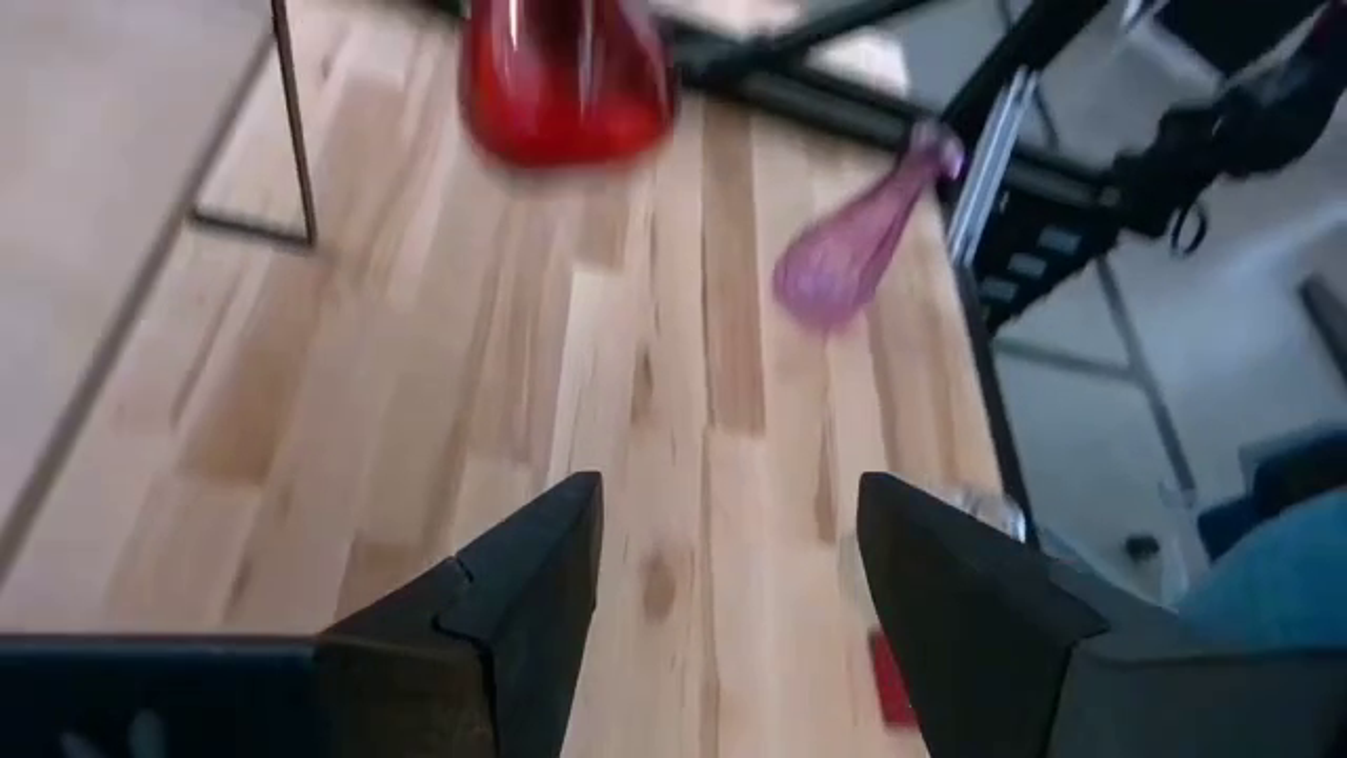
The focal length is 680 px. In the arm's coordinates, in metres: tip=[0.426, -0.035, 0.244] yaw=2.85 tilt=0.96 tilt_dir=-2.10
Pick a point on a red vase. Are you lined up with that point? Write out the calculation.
Red vase: pixel (569, 93)
Where the gripper would land if it went straight down: (528, 709)
Error right in the image: about -0.034 m (measured in the arm's xy plane; from this camera angle, the point appears right of the landing spot)
Error up in the image: about 0.123 m
Image right, in the arm's axes = (cos(yaw), sin(yaw)) = (cos(2.85), sin(2.85)) = (-0.958, 0.287)
Image up, in the arm's axes = (-sin(yaw), cos(yaw)) = (-0.287, -0.958)
Move = error right * image right + error up * image up = -0.034 * (-0.958, 0.287) + 0.123 * (-0.287, -0.958) = (-0.003, -0.128) m
New position = tip + move = (0.426, -0.035) + (-0.003, -0.128) = (0.423, -0.163) m
Length of the move = sqrt((-0.003)^2 + (-0.128)^2) = 0.128 m
Lined up (within 0.02 m)? 0.128 >= 0.02, so no
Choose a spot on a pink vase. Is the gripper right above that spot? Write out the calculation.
Pink vase: pixel (838, 253)
Where the gripper would land if it went straight down: (528, 709)
Error right in the image: about 0.169 m
Error up in the image: about 0.282 m
Image right, in the arm's axes = (cos(yaw), sin(yaw)) = (cos(2.85), sin(2.85)) = (-0.958, 0.287)
Image up, in the arm's axes = (-sin(yaw), cos(yaw)) = (-0.287, -0.958)
Move = error right * image right + error up * image up = 0.169 * (-0.958, 0.287) + 0.282 * (-0.287, -0.958) = (-0.243, -0.222) m
New position = tip + move = (0.426, -0.035) + (-0.243, -0.222) = (0.183, -0.257) m
Length of the move = sqrt((-0.243)^2 + (-0.222)^2) = 0.329 m
Lined up (within 0.02 m)? 0.329 >= 0.02, so no
